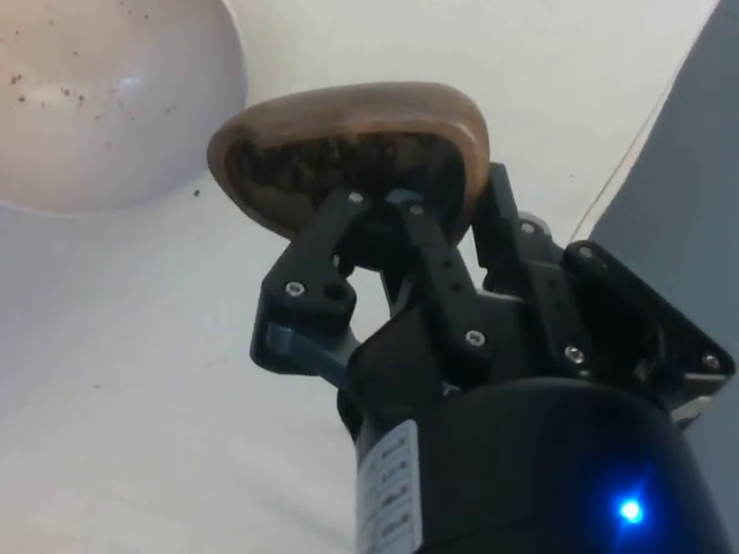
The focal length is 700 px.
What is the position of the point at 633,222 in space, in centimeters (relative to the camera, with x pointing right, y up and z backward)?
(22.6, 5.9, -61.1)

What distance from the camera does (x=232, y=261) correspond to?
42.0cm

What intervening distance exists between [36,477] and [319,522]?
30.0cm

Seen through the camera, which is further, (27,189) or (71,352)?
(71,352)

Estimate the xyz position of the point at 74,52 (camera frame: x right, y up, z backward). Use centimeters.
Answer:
(-12.5, 10.0, -29.9)

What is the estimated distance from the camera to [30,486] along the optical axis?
47.5 cm

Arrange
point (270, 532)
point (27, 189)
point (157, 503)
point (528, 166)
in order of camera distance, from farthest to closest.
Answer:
point (270, 532)
point (157, 503)
point (528, 166)
point (27, 189)

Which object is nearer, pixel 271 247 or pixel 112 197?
pixel 112 197

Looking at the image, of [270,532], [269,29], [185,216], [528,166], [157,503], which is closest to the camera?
[269,29]

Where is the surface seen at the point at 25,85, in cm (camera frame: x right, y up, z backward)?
(-14.5, 8.6, -29.7)

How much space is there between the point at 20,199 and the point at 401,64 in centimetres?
20.1

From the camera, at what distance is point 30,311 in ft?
1.251

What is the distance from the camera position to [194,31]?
0.288 m

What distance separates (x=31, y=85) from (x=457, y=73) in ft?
0.717

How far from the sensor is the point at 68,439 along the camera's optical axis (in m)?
0.461

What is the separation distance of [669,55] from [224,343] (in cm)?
34.6

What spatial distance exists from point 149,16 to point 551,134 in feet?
0.879

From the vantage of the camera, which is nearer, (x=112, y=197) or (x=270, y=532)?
(x=112, y=197)

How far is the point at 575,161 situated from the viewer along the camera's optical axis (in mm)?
492

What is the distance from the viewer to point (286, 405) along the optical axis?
54.1 centimetres

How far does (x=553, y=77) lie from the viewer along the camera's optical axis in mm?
431

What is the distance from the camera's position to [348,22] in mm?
348

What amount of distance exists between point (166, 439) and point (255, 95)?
0.270m
